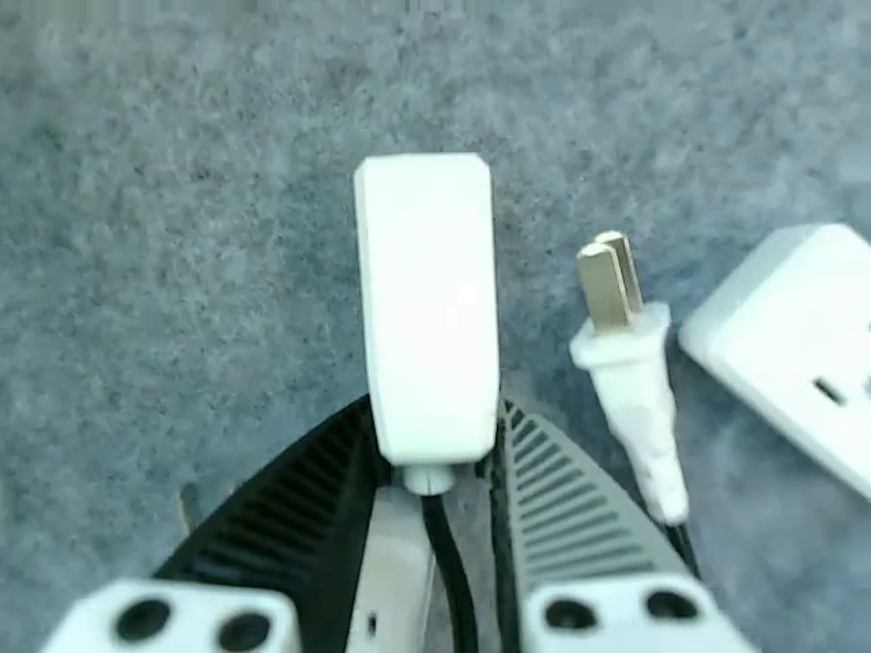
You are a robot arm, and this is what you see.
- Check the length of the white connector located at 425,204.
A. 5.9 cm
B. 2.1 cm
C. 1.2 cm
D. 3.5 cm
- A
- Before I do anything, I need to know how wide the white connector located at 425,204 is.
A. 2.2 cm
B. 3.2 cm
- A
